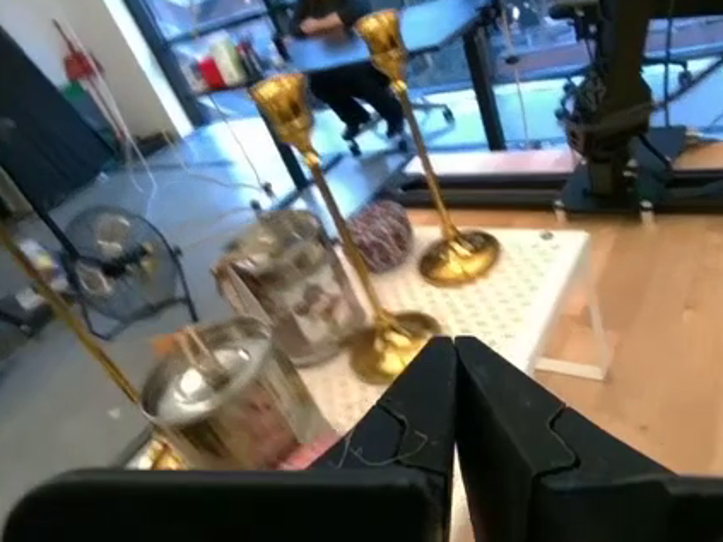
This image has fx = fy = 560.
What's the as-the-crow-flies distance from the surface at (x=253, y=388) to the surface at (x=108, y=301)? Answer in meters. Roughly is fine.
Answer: 2.6
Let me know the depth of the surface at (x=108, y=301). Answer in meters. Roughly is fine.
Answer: 2.7
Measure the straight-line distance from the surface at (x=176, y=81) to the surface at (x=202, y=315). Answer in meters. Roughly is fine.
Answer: 3.1
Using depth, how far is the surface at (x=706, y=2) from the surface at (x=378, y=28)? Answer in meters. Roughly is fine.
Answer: 0.8
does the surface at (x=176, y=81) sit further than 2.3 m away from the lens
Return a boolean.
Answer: true
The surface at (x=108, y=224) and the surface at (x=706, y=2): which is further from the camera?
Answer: surface at (x=108, y=224)
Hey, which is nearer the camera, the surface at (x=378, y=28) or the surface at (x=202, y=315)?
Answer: surface at (x=378, y=28)
